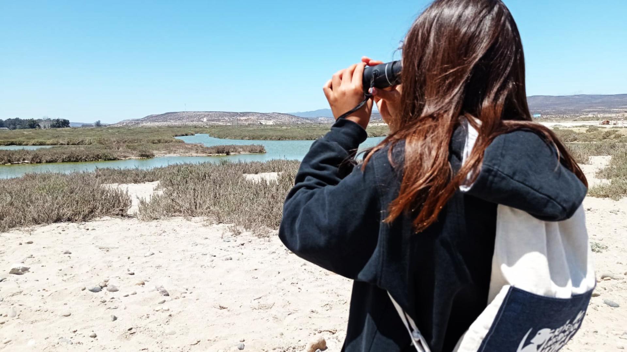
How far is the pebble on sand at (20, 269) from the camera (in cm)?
434.4
